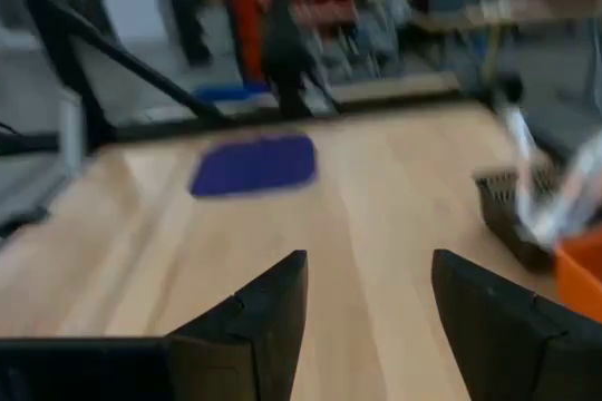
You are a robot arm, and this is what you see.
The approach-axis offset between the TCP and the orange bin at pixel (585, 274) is 13.0 centimetres.
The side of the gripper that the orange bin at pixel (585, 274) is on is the right.
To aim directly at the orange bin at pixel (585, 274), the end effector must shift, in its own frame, down.
